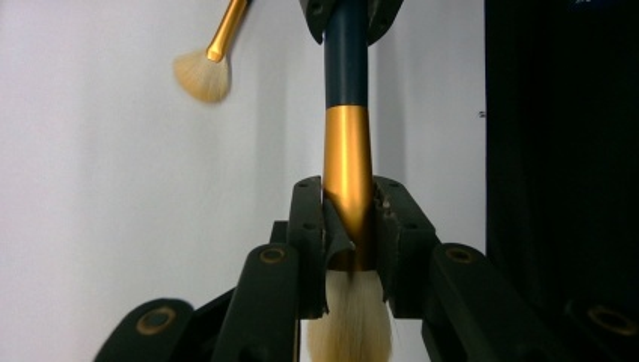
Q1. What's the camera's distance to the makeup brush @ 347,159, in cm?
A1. Depth: 9.4 cm.

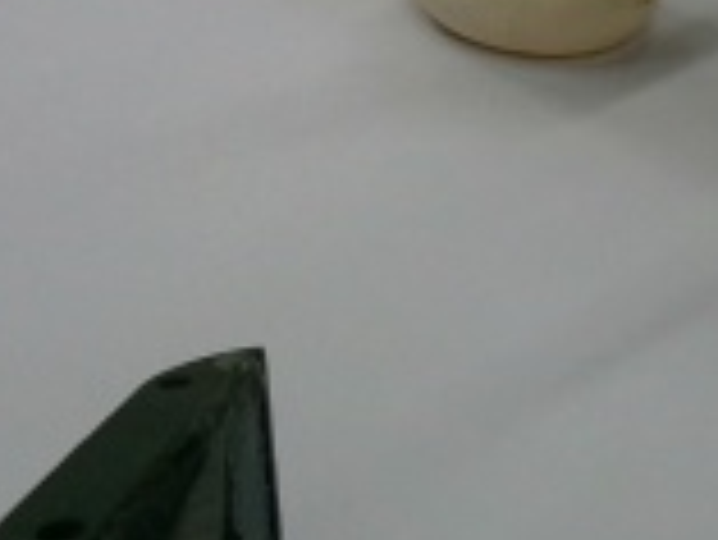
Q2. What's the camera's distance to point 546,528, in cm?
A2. Depth: 21.8 cm.

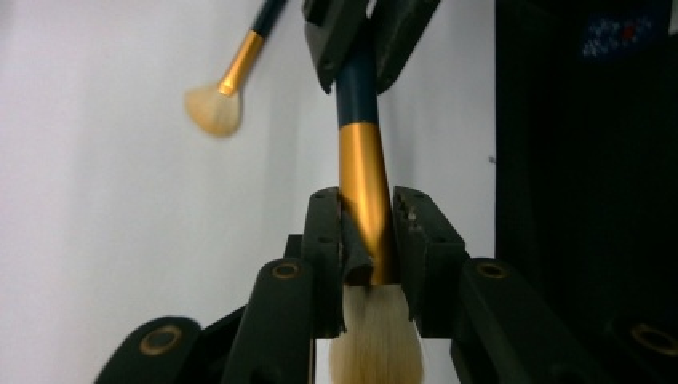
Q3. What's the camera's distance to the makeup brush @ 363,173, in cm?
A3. Depth: 9.8 cm.

